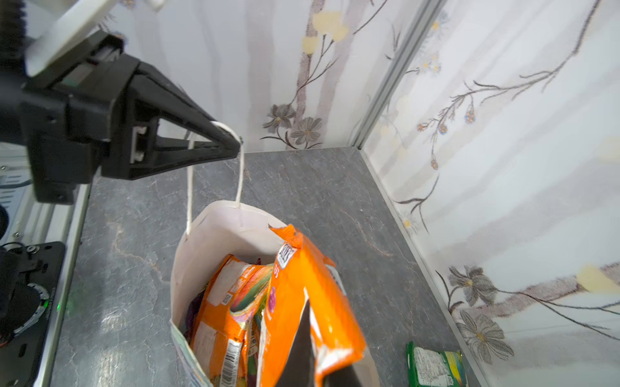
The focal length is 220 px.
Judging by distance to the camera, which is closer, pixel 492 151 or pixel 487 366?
pixel 492 151

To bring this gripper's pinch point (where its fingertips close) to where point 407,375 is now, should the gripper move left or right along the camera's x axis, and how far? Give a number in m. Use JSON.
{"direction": "right", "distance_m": 0.178}

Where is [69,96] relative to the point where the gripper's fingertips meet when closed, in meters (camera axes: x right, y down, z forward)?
(-0.113, -0.089, 0.006)

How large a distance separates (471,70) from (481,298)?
0.463m

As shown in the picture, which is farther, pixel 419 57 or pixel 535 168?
pixel 419 57

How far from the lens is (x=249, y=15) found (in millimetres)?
413

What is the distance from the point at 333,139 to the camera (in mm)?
764

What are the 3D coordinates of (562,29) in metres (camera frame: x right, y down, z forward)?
(0.376, -0.226, 0.336)

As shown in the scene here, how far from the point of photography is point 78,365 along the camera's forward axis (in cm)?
32.4

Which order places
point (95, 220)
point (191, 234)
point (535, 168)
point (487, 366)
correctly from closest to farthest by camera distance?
1. point (191, 234)
2. point (535, 168)
3. point (95, 220)
4. point (487, 366)

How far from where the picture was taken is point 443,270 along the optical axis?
565 millimetres

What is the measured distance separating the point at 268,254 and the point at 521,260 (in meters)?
0.473

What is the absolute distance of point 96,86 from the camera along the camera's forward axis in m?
0.111

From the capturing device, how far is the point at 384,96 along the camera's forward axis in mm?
639

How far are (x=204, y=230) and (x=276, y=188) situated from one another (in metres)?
0.346

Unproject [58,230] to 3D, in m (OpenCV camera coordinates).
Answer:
(-0.476, 0.077, 0.401)

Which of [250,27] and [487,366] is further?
[487,366]

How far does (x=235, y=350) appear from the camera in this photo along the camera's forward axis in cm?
19.4

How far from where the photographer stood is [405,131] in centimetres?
62.7

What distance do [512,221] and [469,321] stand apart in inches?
9.93

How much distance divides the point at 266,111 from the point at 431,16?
0.443 meters

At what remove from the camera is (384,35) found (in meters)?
0.530

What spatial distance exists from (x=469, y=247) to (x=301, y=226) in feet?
1.288

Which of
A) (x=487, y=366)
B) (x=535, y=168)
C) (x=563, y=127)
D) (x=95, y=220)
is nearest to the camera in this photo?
(x=563, y=127)

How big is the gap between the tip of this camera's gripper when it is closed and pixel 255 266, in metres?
0.195

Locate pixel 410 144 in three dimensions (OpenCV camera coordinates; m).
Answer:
(0.259, -0.108, 0.616)

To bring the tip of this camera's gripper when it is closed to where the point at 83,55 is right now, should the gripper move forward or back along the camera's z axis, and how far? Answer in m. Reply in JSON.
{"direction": "forward", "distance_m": 0.029}
